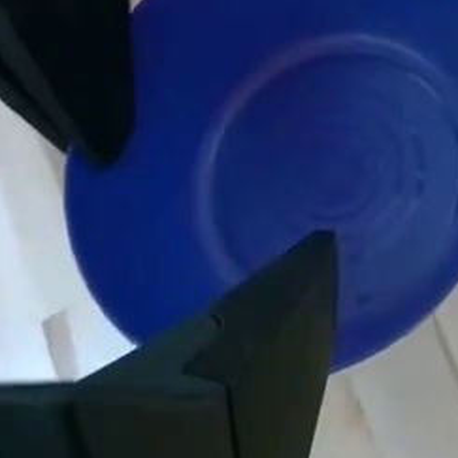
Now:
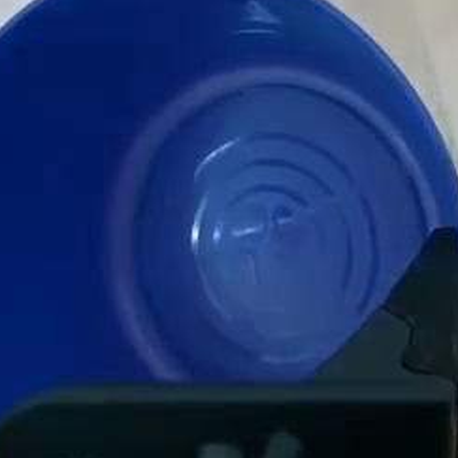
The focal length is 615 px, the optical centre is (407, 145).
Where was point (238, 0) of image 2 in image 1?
moved
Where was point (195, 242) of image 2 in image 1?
out of view
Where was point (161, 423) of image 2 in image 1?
on the gripper
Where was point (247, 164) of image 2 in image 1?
out of view
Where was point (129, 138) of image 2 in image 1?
out of view
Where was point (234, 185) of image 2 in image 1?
out of view
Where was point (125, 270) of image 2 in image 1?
out of view
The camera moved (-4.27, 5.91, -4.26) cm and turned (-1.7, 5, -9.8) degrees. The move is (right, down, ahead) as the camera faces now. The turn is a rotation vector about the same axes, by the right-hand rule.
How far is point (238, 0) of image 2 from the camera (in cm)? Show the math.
Match in image 1: it moved, so can't triangulate
Estimated depth ≈ 12.7 cm
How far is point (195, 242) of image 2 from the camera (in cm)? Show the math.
Match in image 1: out of view, so can't triangulate
Estimated depth ≈ 15.4 cm
